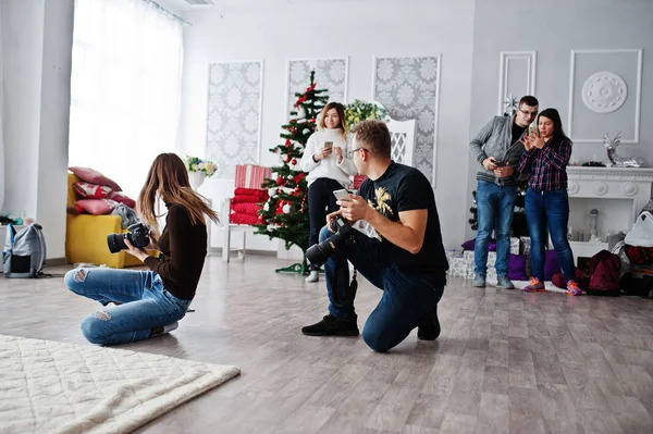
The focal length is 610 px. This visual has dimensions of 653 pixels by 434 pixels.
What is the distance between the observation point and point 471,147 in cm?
510

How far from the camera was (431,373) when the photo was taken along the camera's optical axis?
2.17 meters

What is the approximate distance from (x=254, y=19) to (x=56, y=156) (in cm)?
343

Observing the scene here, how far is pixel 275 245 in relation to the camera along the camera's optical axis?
7.57 m

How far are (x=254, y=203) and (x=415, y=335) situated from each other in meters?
3.94

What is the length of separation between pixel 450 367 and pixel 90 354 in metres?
1.31

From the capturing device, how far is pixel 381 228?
228 centimetres

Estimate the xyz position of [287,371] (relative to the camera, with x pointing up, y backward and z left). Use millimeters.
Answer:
(-539, -2121, 135)

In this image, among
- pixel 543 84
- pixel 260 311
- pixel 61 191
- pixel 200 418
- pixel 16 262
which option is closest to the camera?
pixel 200 418

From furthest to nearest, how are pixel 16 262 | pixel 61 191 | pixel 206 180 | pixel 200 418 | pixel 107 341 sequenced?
pixel 206 180
pixel 61 191
pixel 16 262
pixel 107 341
pixel 200 418

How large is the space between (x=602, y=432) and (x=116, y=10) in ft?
20.8

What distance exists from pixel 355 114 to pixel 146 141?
2.47 metres

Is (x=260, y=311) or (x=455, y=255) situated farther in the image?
(x=455, y=255)

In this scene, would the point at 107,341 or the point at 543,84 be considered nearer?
the point at 107,341

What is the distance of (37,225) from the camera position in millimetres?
4613

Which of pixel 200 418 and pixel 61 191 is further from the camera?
pixel 61 191

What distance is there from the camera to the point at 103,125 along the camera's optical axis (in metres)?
6.38

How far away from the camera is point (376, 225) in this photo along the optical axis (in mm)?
2275

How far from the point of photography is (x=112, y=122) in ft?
21.3

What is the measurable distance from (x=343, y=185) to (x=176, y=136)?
3735mm

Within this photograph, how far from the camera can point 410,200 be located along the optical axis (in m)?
2.34

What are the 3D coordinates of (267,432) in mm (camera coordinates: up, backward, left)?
(-542, -1531, 149)

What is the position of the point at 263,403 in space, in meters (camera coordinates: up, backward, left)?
(-0.54, -1.76, 0.18)
